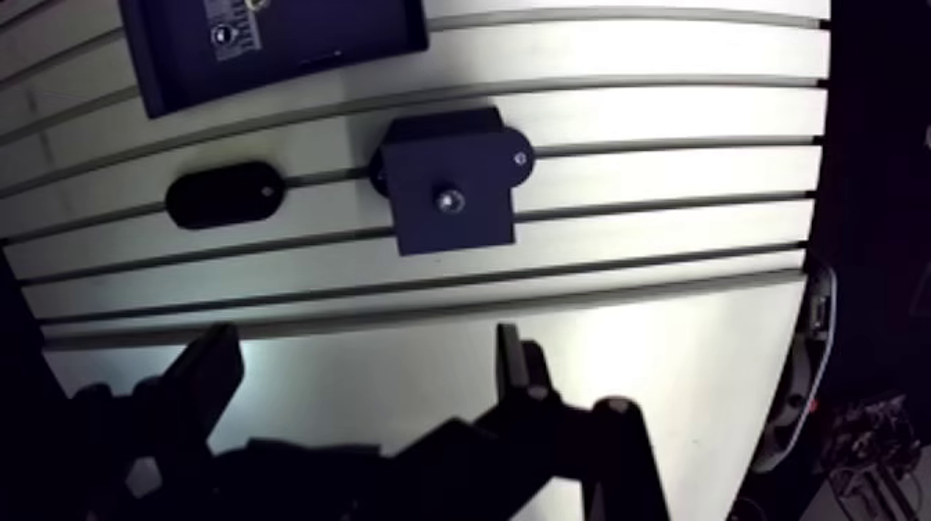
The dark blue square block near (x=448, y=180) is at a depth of 31.5cm.
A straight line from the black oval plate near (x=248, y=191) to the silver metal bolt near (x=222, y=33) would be 12.1cm long.
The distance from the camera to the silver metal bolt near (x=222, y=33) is 31.5cm.
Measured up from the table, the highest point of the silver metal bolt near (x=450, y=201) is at 7.5cm.
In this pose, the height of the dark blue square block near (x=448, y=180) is 7.3cm.
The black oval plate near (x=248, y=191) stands 2.5cm high.
